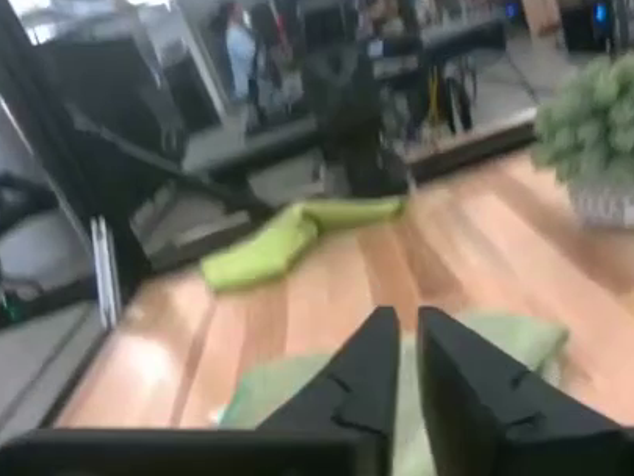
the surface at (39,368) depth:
61.3 centimeters.
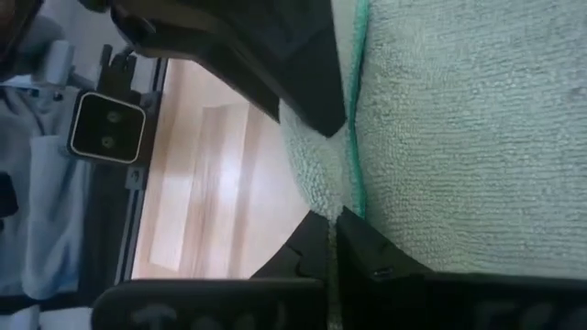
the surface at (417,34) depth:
12.3 centimeters.
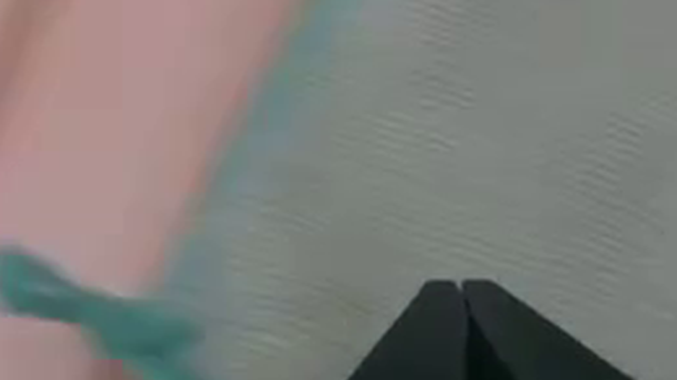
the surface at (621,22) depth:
16.7 centimeters.
